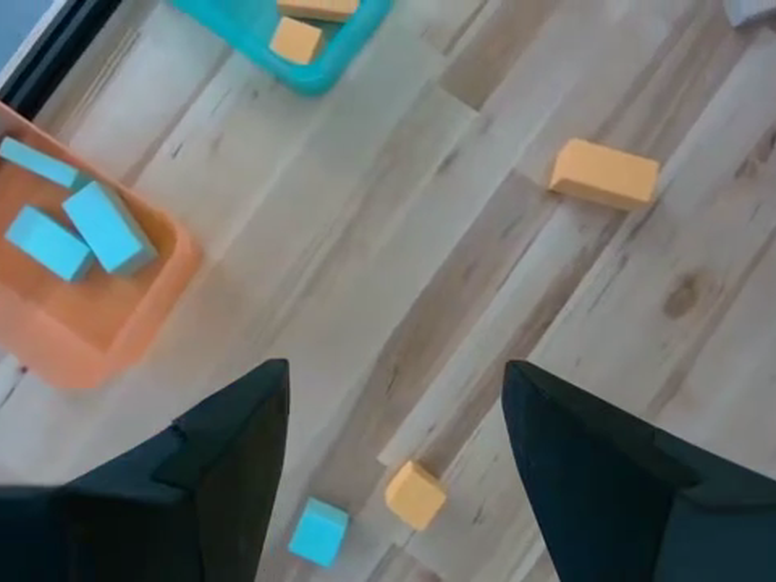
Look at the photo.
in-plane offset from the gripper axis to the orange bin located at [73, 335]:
22 centimetres to the left; 10 centimetres down
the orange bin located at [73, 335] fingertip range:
36 centimetres
